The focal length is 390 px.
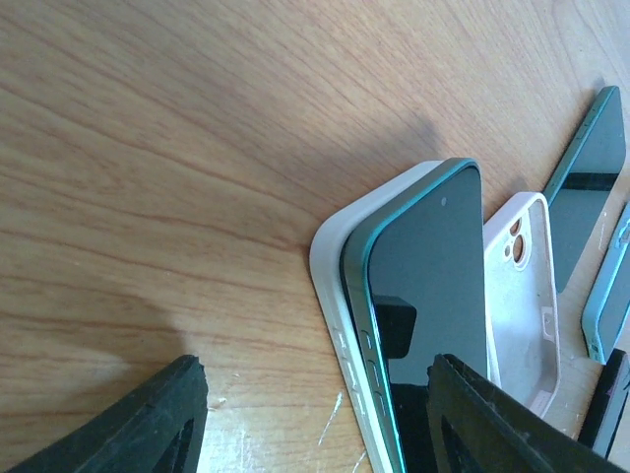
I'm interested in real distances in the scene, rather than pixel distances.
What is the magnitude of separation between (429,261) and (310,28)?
80 millimetres

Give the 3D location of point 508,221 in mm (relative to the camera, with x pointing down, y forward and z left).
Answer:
(-8, 184, -95)

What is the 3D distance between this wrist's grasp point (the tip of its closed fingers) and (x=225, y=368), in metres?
0.027

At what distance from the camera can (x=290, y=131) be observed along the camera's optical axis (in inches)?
4.30

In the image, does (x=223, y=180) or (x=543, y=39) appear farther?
(x=543, y=39)

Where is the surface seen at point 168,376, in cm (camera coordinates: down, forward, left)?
(2.9, 7.9, 2.9)

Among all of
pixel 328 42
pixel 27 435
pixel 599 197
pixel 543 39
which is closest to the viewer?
pixel 27 435

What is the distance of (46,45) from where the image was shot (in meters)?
0.071

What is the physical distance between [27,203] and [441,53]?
0.146 meters

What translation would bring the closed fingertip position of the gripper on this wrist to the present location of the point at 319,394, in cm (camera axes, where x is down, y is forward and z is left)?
(1.8, 3.5, -0.1)

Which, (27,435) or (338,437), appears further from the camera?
(338,437)

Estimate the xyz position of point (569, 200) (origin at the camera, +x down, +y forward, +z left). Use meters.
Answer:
(-0.023, 0.239, -0.162)

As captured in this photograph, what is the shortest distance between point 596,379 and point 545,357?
176mm

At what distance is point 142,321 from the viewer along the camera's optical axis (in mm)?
89

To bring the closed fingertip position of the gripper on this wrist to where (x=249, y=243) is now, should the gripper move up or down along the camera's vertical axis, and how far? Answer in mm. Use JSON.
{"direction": "up", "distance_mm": 33}

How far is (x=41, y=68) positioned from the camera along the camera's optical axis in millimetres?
71

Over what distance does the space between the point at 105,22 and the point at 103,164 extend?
0.093 feet

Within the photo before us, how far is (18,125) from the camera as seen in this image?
7.0 centimetres

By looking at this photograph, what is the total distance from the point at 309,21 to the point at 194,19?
0.115 ft

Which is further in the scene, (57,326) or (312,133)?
(312,133)

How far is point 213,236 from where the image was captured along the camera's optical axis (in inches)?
3.86

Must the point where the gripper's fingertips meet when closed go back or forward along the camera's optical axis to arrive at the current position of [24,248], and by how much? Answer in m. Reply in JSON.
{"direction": "back", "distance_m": 0.022}

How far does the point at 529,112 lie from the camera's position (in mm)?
206

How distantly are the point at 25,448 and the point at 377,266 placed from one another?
90 mm

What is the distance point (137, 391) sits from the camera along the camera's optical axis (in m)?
0.071

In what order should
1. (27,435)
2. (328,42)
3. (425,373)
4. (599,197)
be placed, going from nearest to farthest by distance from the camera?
(27,435) < (328,42) < (425,373) < (599,197)

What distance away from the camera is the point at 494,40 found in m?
0.174
